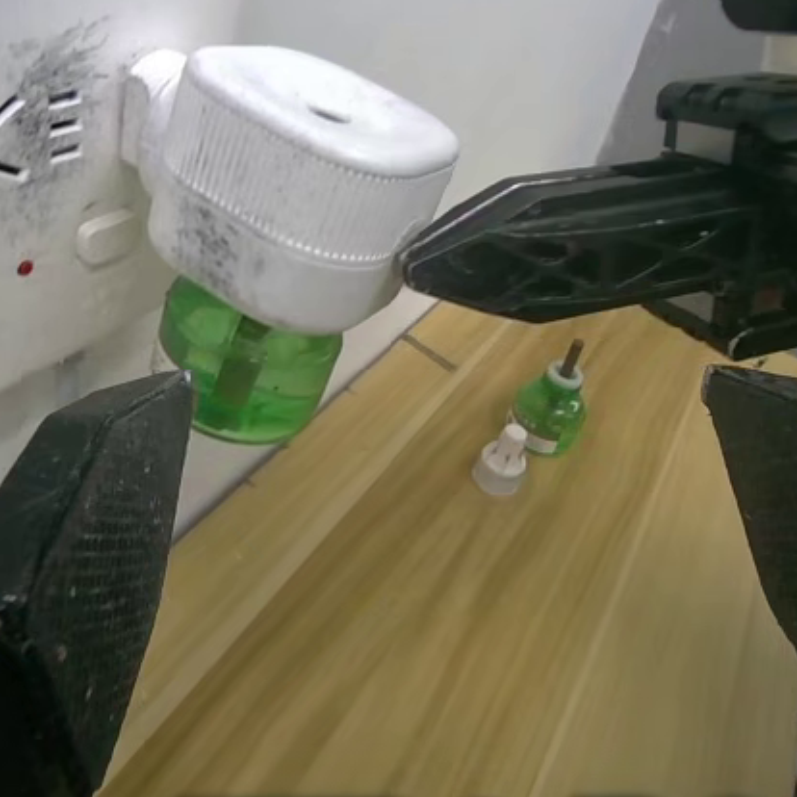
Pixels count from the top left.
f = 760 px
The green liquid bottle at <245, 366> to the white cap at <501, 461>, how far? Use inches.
12.0 in
